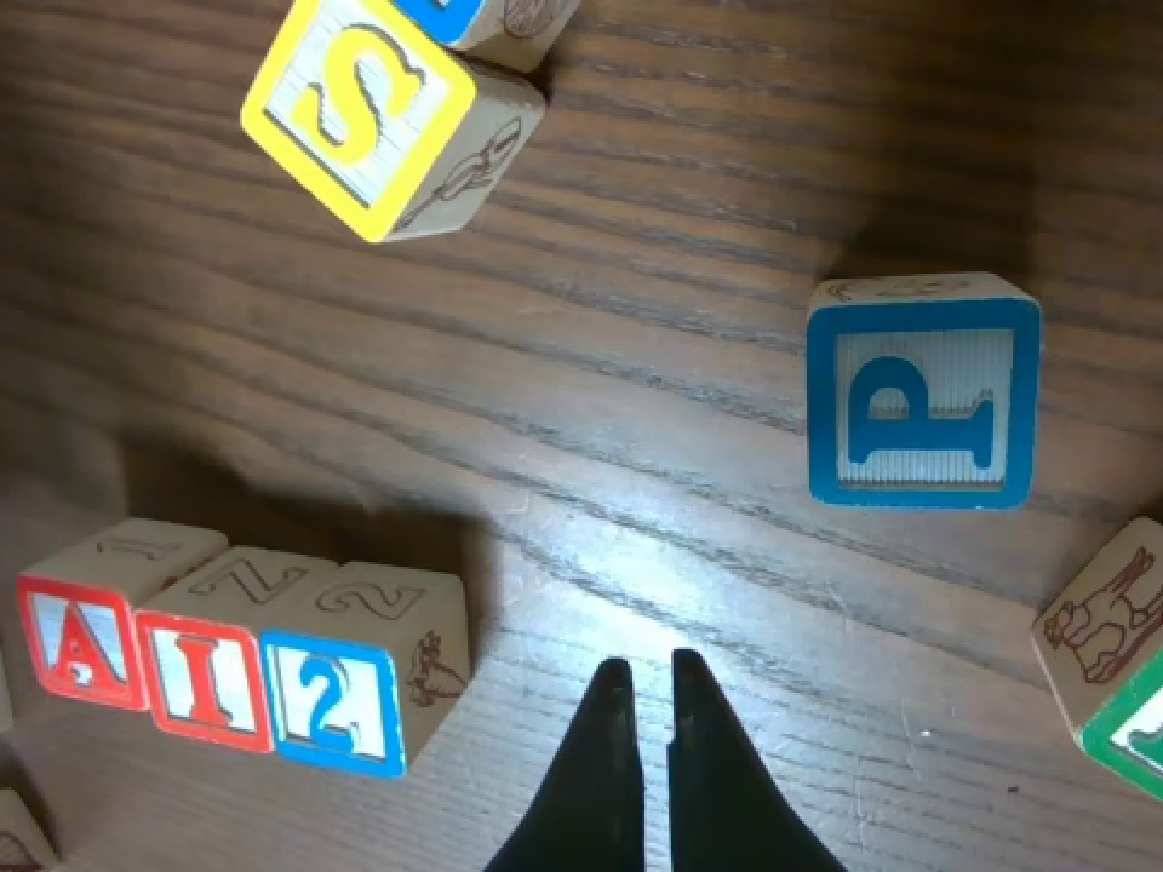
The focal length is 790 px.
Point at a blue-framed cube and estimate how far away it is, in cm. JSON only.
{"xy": [335, 718], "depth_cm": 15.2}
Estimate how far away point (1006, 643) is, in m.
0.14
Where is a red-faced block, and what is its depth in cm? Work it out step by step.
Location: (202, 621)
Edge pixels: (186, 735), (249, 549)
Span in the image = sqrt((249 - 186)^2 + (735 - 549)^2) = 196 px
Actual span: about 4.0 cm
Distance from the camera = focal length * actual span / span in the image = 790 * 4.0 / 196 = 16.1 cm
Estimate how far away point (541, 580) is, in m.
0.17
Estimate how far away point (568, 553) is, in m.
0.16
